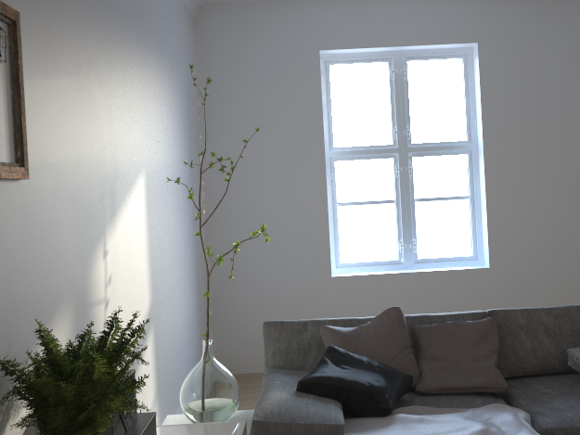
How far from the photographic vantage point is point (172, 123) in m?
4.97

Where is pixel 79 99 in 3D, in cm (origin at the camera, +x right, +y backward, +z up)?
(-75, -297, 42)

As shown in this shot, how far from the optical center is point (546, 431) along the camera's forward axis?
123 inches

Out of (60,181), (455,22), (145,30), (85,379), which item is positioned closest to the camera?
(85,379)

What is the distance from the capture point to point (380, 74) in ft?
21.0

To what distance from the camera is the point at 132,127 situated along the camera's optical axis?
12.6 feet

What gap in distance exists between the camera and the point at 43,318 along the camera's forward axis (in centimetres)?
247

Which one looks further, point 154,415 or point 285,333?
point 285,333

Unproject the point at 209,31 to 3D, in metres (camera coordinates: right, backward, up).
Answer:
(-0.60, -6.17, 1.39)

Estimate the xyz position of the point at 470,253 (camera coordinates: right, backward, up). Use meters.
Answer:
(1.43, -6.44, -0.29)

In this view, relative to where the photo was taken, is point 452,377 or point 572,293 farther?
point 572,293

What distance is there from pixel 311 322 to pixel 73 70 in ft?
5.61

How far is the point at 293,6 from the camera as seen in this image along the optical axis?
242 inches

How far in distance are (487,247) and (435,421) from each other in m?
3.22

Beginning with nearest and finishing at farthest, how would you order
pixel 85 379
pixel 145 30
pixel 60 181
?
pixel 85 379
pixel 60 181
pixel 145 30

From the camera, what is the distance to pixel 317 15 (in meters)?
6.15

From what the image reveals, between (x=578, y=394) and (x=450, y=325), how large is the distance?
67cm

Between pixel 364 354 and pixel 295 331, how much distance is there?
38 centimetres

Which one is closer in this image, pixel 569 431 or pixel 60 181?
pixel 60 181

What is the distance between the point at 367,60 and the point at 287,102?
751mm

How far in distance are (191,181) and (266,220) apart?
789mm

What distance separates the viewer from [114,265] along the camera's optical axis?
337 centimetres

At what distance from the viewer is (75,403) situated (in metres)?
2.00
